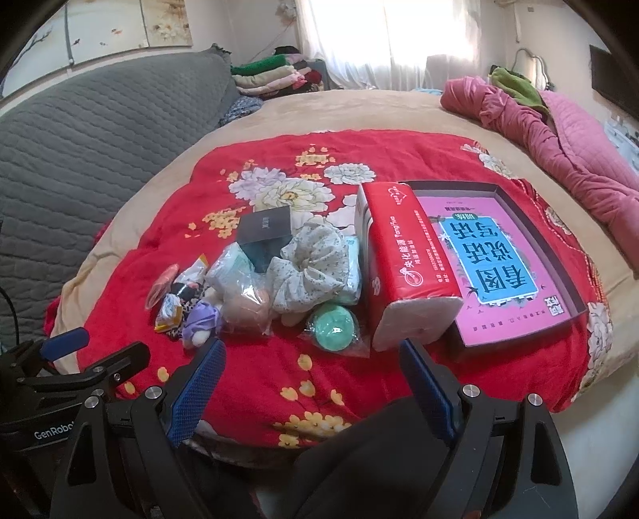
Which object has the greater depth, pixel x=382, y=127 or pixel x=407, y=298? -> pixel x=382, y=127
For my depth test, please say which of pixel x=294, y=388 and pixel x=384, y=170 is the farther object. -> pixel x=384, y=170
Depth to pixel x=376, y=141, please. Answer in centimetres. -> approximately 58.3 centimetres
